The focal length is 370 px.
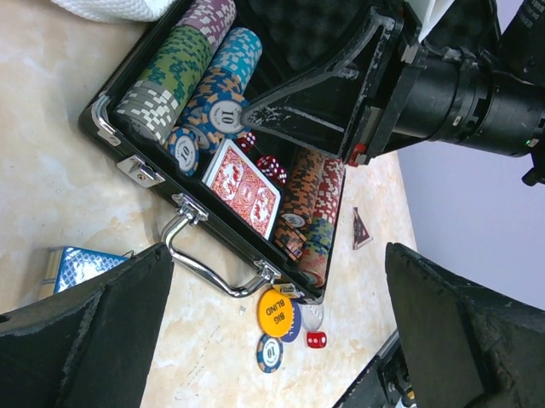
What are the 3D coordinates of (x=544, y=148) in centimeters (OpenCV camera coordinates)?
(18.8, -3.9, 25.0)

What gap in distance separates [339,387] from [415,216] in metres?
0.526

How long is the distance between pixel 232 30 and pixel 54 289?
0.281 m

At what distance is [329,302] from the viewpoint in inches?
19.14

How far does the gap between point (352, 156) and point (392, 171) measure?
559mm

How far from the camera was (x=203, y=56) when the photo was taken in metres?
0.302

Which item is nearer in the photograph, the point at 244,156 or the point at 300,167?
the point at 244,156

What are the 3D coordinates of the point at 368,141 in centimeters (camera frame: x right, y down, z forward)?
(6.5, -4.3, 25.1)

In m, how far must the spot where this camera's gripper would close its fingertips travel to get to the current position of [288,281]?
0.227

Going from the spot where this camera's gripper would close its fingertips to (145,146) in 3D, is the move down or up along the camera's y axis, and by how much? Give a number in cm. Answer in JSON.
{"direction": "up", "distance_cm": 5.9}

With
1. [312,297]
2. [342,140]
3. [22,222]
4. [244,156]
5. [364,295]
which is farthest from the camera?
[364,295]

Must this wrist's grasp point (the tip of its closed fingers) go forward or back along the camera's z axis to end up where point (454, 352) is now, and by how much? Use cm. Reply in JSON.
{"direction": "back", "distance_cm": 5.9}

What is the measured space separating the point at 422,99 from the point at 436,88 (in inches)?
0.41

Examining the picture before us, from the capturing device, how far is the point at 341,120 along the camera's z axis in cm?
26.0

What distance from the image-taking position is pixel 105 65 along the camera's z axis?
0.280m

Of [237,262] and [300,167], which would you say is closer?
[237,262]

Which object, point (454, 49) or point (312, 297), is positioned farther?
point (312, 297)

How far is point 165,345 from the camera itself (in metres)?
0.282

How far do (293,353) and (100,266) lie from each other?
25.1 centimetres

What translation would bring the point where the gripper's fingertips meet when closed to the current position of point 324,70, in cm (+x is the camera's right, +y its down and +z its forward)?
(3.2, -10.6, 8.9)

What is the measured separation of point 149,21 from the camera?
0.951 feet

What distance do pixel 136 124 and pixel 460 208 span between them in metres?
0.790

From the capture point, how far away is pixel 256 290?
37.6cm

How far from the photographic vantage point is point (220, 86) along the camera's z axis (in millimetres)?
318

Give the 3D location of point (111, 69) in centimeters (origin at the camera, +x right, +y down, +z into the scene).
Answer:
(-12.5, -10.4, 28.4)

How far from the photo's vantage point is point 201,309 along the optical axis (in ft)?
1.034

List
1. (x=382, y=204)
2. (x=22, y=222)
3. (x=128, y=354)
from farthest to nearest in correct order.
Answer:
(x=382, y=204), (x=22, y=222), (x=128, y=354)
